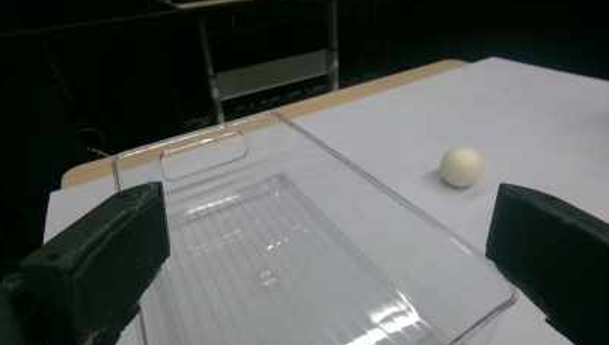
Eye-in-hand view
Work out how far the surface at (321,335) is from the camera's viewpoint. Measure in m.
0.220 m
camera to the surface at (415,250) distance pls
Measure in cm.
21.6 cm
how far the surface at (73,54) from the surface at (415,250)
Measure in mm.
1637 mm
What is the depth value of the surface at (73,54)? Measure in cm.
134.8 cm
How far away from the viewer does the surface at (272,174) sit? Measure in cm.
37.6 cm
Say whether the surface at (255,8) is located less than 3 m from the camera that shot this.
yes
